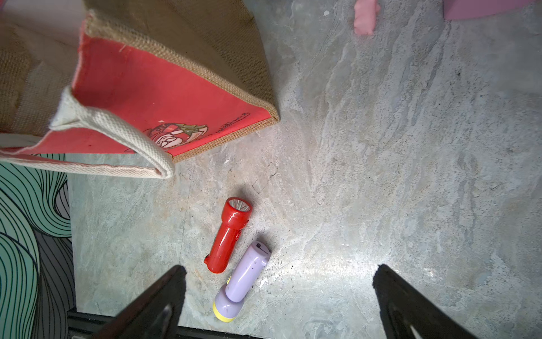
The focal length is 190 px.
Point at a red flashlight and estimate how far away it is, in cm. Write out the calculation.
Position in the image: (236, 212)
Opposite edges: (212, 272), (242, 199)
Apparent size = √((242 - 212)² + (272 - 199)²) = 79 px
Actual size ≈ 12.3 cm
Depth = focal length × actual size / apparent size = 190 × 12.3 / 79 = 29.6 cm
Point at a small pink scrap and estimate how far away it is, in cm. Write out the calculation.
Position in the image: (367, 12)
Opposite edges: (354, 17), (375, 17)
Apparent size = 375 - 354 = 21 px
Actual size ≈ 2.6 cm
Depth = focal length × actual size / apparent size = 190 × 2.6 / 21 = 23.5 cm
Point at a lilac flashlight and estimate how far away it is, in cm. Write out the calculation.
Position in the image: (228, 302)
Opposite edges: (231, 275), (251, 287)
Apparent size = √((251 - 231)² + (287 - 275)²) = 23 px
Actual size ≈ 3.5 cm
Depth = focal length × actual size / apparent size = 190 × 3.5 / 23 = 28.9 cm
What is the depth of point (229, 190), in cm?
34.4
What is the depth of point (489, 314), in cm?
21.4
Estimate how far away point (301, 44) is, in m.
0.300
